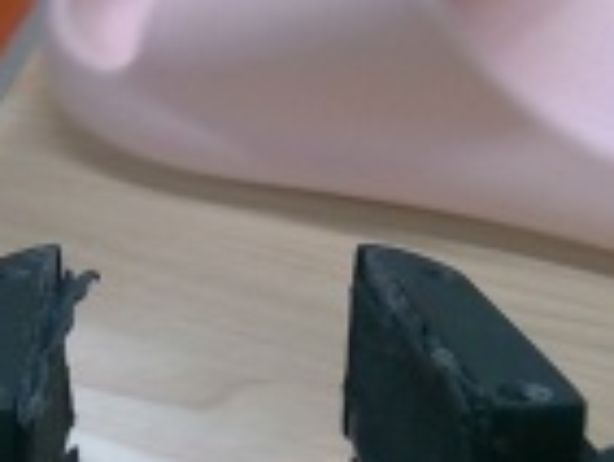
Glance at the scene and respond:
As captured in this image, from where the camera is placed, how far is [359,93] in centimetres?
24.7

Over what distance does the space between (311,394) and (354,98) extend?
76mm

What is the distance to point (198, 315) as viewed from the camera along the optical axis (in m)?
0.258

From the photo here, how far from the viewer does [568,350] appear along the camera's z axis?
246 millimetres

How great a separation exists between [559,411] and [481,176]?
0.588 feet

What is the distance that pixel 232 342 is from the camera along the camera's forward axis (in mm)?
253

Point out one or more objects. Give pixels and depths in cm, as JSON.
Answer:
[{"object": "pink slide", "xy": [603, 76], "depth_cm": 26.8}]

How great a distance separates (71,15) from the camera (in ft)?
0.919

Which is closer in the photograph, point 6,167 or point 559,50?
point 559,50

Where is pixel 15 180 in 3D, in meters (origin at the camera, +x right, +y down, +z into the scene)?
(-0.093, -0.016, 0.293)

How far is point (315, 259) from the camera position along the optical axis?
0.268m

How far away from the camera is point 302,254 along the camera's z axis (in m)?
0.269

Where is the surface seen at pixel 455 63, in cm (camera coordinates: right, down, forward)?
(3.4, -3.9, 23.5)

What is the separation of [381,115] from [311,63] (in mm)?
22

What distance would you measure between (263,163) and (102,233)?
5.3 centimetres

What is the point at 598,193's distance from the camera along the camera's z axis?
24.7 cm

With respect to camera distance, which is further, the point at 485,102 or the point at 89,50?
the point at 89,50

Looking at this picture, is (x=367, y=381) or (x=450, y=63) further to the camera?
(x=450, y=63)
